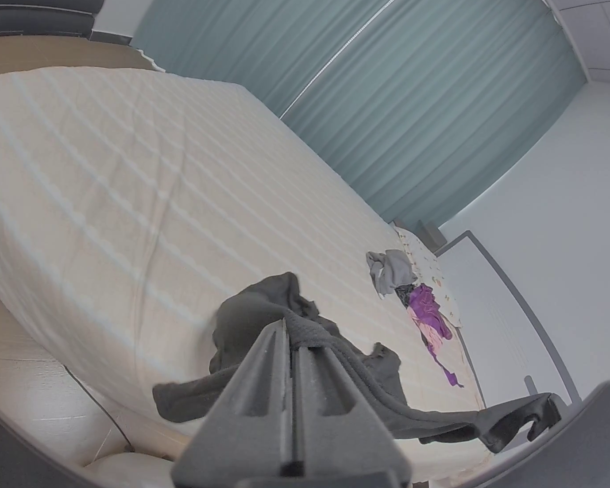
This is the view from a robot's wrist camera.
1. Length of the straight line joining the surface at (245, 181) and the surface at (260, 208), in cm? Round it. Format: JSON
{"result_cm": 9}
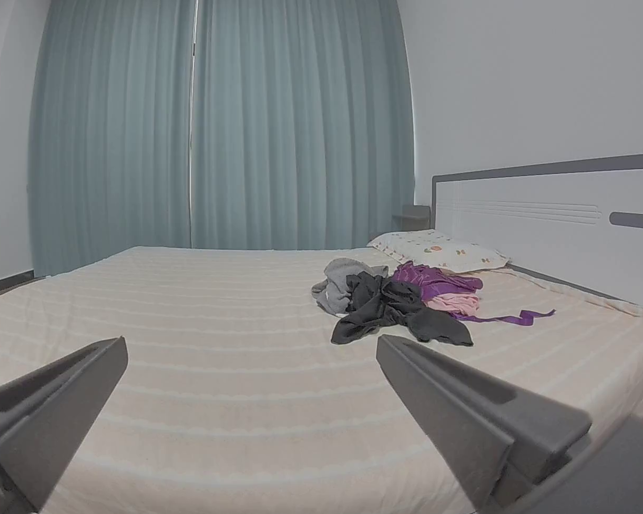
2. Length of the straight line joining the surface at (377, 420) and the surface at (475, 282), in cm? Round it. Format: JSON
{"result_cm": 61}
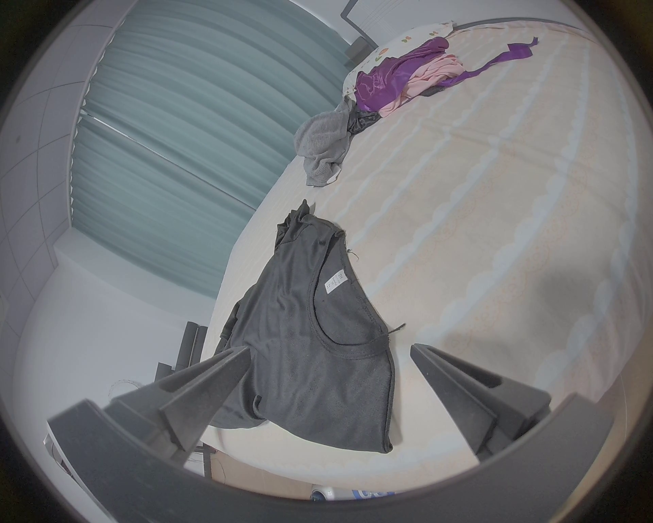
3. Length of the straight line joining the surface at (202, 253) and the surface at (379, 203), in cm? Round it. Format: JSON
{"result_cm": 222}
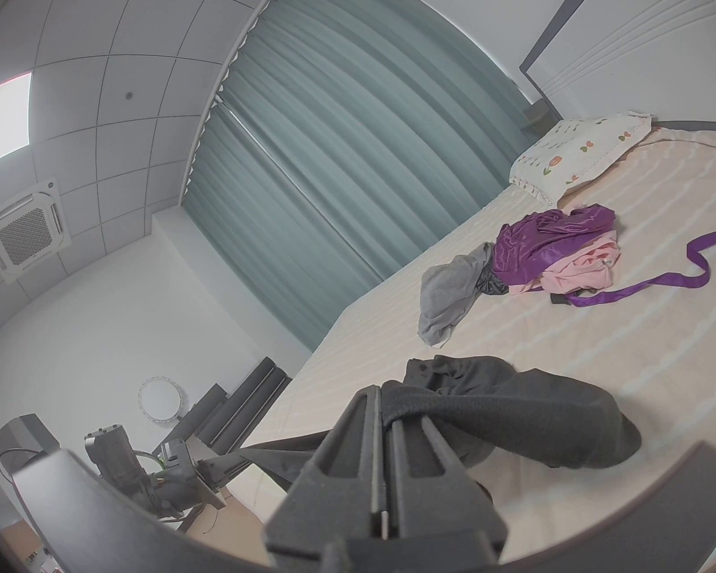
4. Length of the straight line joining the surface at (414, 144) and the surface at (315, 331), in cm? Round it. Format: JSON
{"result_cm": 223}
